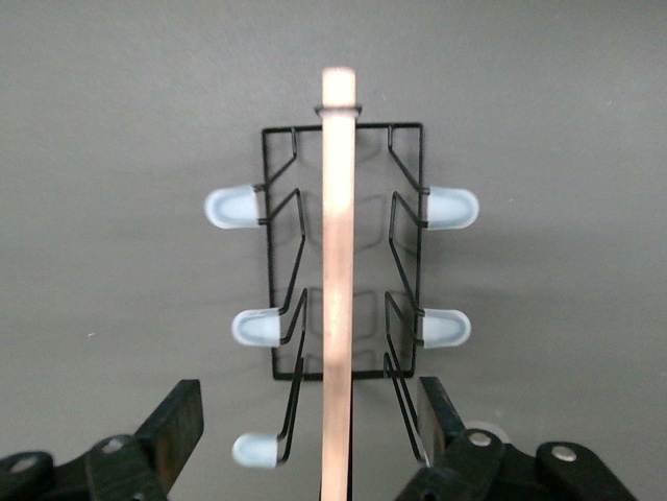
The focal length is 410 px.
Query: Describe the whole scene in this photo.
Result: A black wire rack with pale, translucent rounded tips on its prongs sits against a plain grey surface. A light wooden stick runs vertically down its middle. Black gripper fingers reach in from the lower left and lower right corners.
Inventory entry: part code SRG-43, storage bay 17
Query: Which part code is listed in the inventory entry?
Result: SRG-43
Query: Along the viewing direction, how far away is the rod at [338, 282], in cm? Tell me briefly.
Result: 17.7 centimeters or so.
Query: Can you tell how far the point at [630, 117] is from the camera, in cm? Tell me briefly.
Result: 33.1 centimeters, roughly.
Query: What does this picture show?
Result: It shows a black wire rack with pale-tipped prongs and a wooden stick down its centre, seen between two black gripper fingers against a grey surface.
